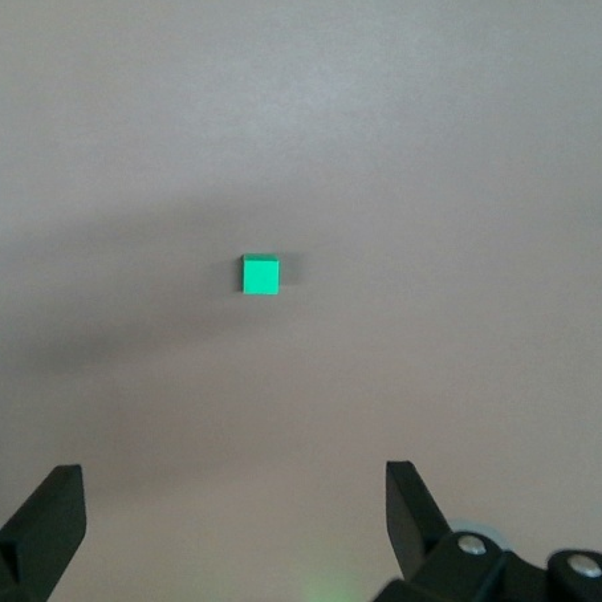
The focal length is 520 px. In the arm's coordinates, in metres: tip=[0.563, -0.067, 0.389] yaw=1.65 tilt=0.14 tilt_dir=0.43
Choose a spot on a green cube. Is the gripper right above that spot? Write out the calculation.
Green cube: at (259, 273)
Spot straight below the gripper: (237, 251)
Gap right in the image ≈ 0.022 m
Gap up in the image ≈ -0.019 m
Image right, in the arm's axes = (cos(yaw), sin(yaw)) = (cos(1.65), sin(1.65)) = (-0.079, 0.997)
Image up, in the arm's axes = (-sin(yaw), cos(yaw)) = (-0.997, -0.079)
Move = gap right * image right + gap up * image up = 0.022 * (-0.079, 0.997) + (-0.019) * (-0.997, -0.079) = (0.017, 0.023) m
New position = tip + move = (0.563, -0.067) + (0.017, 0.023) = (0.580, -0.044) m
Distance to move = sqrt(0.017^2 + 0.023^2) = 0.029 m
Lined up (within 0.02 m)? 0.029 >= 0.02, so no
